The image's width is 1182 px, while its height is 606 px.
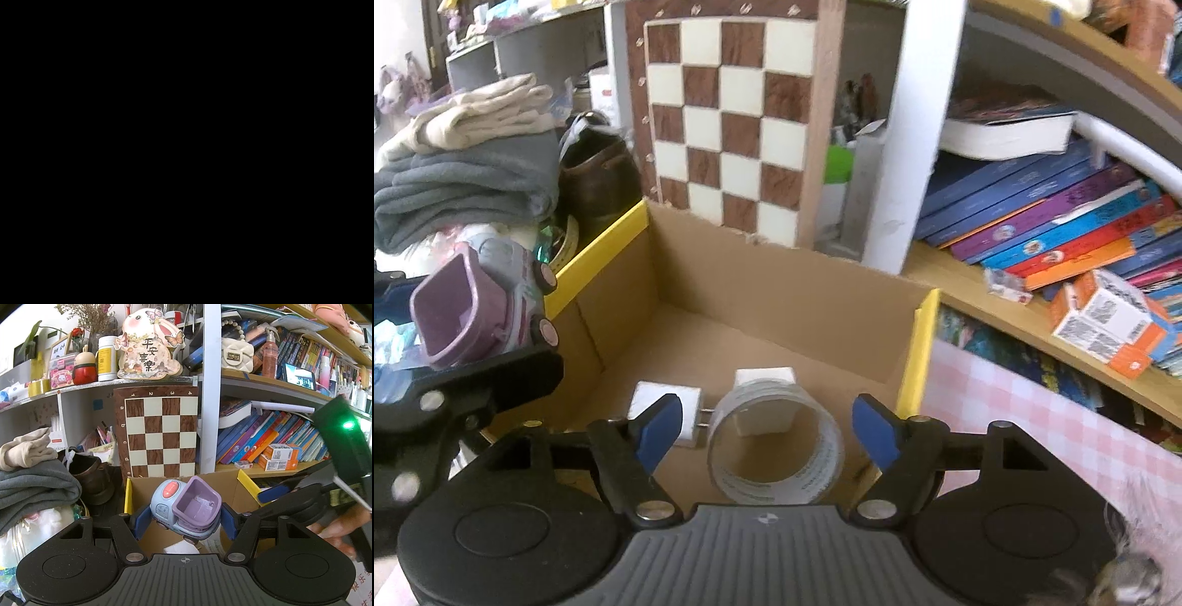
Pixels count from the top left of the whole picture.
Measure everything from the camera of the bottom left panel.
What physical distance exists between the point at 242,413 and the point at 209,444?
0.138 metres

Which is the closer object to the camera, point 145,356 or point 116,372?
point 145,356

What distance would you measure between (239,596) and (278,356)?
61.8 cm

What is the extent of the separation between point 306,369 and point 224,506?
63.7 cm

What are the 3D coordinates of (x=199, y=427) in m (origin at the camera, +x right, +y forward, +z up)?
(0.033, 0.425, 0.093)

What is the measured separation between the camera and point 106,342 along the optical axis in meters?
0.326

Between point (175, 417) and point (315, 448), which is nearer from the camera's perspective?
point (175, 417)

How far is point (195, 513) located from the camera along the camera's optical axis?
0.124 metres

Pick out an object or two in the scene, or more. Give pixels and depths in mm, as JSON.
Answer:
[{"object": "little toy truck", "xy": [186, 508], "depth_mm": 125}]

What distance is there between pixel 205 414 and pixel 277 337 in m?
0.346

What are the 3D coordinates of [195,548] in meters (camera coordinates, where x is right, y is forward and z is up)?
(0.015, 0.282, -0.148)

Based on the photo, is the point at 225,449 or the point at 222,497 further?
the point at 225,449

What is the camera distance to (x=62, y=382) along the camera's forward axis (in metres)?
0.365

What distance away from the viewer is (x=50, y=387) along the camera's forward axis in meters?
0.361

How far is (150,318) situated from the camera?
0.895 feet

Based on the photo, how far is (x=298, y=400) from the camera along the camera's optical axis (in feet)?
1.997

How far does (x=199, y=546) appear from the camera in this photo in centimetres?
31.2

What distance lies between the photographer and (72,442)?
474 mm
